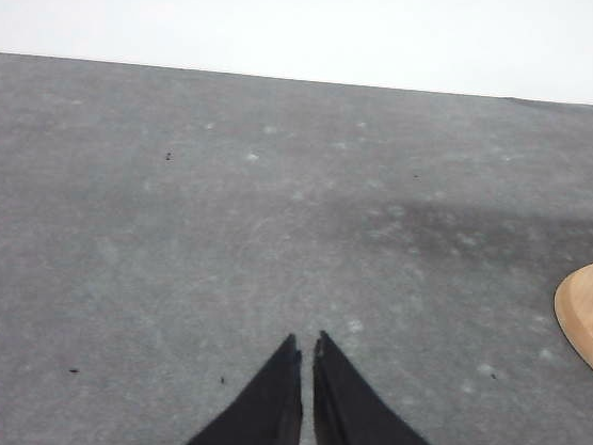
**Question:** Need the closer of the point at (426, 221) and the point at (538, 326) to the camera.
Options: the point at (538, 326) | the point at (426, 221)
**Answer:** the point at (538, 326)

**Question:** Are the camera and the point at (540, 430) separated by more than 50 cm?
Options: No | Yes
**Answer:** No

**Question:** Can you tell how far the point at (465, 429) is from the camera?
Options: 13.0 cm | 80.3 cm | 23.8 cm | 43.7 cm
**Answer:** 23.8 cm

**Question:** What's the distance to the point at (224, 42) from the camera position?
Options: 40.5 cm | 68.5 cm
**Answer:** 68.5 cm

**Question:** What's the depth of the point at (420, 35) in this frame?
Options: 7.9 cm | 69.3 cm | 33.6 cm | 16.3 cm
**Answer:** 69.3 cm

